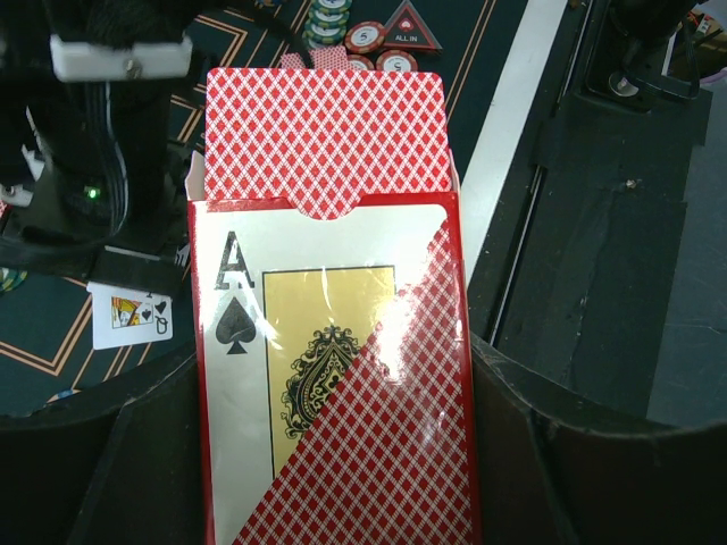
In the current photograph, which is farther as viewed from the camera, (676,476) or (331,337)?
(331,337)

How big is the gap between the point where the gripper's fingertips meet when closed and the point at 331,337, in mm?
46

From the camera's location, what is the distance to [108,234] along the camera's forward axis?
9.91 inches

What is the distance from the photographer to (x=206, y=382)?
0.100m

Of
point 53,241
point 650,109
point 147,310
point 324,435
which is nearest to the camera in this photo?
point 324,435

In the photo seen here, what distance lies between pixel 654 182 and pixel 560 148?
0.304ft

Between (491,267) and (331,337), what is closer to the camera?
(331,337)

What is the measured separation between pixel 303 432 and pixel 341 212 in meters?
0.052

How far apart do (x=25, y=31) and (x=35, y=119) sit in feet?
0.156

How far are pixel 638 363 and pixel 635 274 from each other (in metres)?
0.078

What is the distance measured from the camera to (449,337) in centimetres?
10.6

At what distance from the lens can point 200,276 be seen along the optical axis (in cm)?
10.2

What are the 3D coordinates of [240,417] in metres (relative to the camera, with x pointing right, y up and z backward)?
(-0.027, -0.031, -0.100)

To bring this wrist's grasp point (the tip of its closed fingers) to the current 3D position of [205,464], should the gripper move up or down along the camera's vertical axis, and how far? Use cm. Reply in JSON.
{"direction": "down", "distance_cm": 2.5}

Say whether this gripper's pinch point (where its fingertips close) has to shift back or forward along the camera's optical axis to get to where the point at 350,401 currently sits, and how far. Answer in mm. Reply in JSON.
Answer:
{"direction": "back", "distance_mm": 48}

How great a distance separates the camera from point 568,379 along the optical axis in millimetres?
365

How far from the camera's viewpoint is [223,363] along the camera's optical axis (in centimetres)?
10.0

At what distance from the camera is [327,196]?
4.32 inches

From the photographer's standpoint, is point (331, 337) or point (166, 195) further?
point (166, 195)

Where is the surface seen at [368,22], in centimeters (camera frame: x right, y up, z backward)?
(0.7, 24.9, -43.3)

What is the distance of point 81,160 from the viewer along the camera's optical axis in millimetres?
200

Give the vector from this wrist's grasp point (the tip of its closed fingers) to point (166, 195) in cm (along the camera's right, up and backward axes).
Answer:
(-11.4, 6.7, -12.3)

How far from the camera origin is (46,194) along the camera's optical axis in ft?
0.799

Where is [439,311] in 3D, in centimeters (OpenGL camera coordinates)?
(1.8, -0.8, -10.6)

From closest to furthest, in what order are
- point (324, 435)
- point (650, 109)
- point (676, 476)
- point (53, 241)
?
point (676, 476), point (324, 435), point (53, 241), point (650, 109)

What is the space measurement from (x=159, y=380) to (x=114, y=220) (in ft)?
0.606

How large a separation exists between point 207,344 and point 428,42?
42.4 cm
